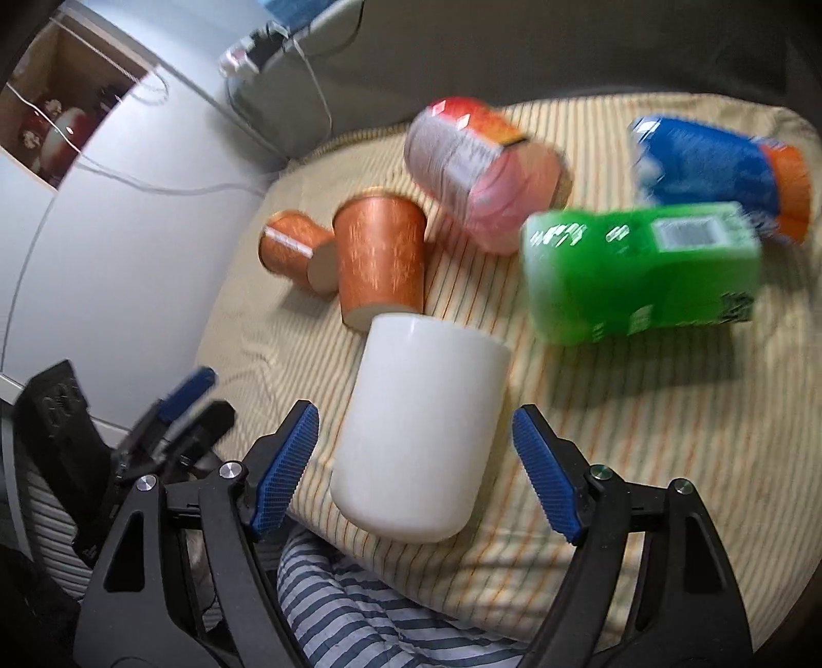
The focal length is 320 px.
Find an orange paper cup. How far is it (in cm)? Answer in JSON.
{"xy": [378, 228], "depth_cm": 19.6}
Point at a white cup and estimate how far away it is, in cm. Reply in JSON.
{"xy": [415, 441], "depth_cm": 11.6}
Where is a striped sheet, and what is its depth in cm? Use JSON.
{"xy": [672, 388], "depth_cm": 11.7}
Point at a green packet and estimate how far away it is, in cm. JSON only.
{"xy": [620, 272], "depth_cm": 10.4}
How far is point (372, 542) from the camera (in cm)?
16.9
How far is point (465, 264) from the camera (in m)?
0.219
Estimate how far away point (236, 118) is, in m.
0.457
